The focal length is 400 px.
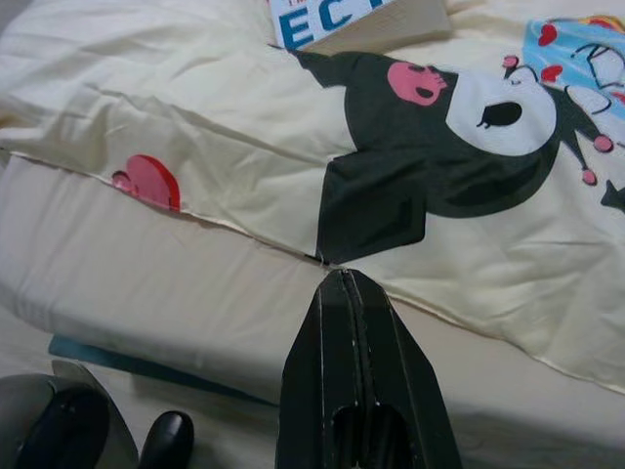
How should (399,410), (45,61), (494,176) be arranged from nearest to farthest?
(399,410) < (494,176) < (45,61)

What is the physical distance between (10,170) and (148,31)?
0.605ft

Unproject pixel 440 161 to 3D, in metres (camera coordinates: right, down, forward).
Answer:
(0.077, -0.044, 0.247)

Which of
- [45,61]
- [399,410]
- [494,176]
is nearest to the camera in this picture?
[399,410]

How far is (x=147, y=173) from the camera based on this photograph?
11.81 inches

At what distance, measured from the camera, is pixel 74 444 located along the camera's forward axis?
0.306m

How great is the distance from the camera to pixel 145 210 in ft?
1.040

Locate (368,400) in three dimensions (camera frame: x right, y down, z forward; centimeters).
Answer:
(0.9, 2.8, 6.8)

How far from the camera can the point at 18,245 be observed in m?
0.323

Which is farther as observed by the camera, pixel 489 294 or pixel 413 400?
pixel 489 294

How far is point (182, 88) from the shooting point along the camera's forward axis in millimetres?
267

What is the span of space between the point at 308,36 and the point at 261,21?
46 mm

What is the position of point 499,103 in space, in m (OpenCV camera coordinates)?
(0.114, -0.081, 0.248)

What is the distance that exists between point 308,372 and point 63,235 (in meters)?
0.321

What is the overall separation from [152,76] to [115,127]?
49 millimetres

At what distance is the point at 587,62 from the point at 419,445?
306mm

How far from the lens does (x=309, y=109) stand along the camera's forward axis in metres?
0.256

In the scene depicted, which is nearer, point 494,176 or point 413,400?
point 413,400

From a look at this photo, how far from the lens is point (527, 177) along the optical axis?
0.238 meters

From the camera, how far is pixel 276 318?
0.894 feet

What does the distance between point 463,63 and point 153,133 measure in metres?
0.230

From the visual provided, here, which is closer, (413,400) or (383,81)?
(413,400)

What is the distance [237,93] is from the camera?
0.869ft
